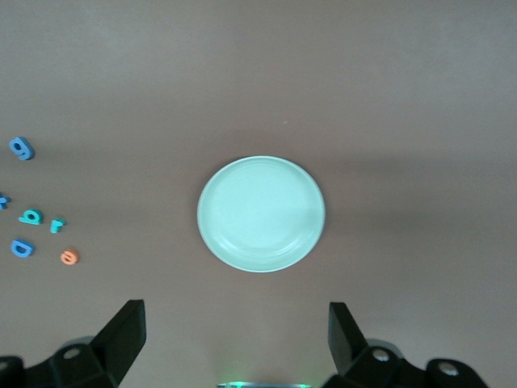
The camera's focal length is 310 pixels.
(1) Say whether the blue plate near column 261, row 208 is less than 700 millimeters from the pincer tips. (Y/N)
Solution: Y
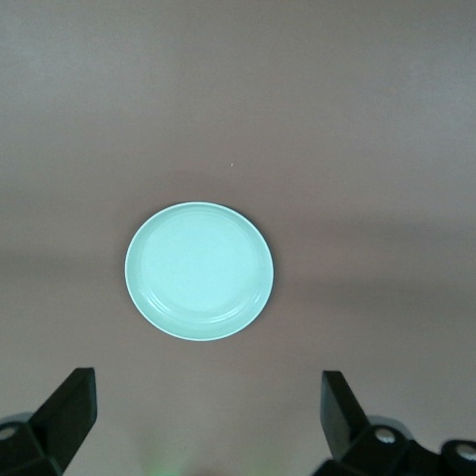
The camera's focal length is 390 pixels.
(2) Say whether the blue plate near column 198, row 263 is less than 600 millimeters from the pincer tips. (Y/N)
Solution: Y
